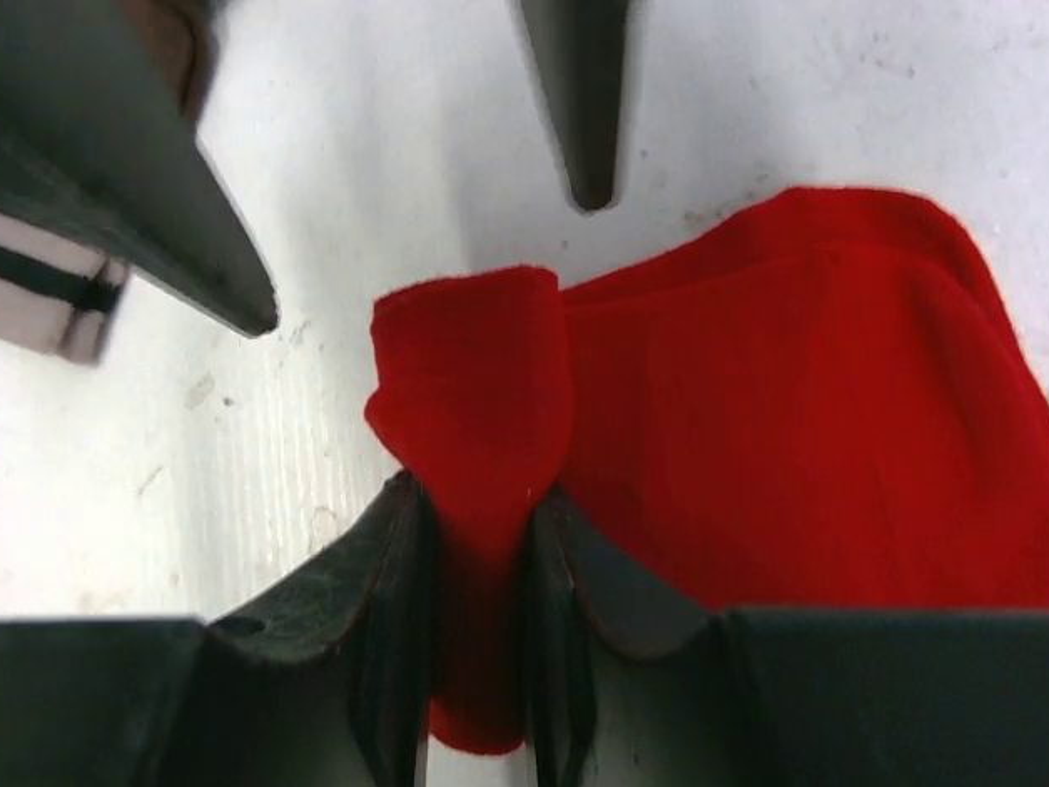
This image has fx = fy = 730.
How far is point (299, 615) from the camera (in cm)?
7.6
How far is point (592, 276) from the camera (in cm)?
16.3
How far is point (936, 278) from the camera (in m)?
0.13
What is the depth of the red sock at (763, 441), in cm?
12.5
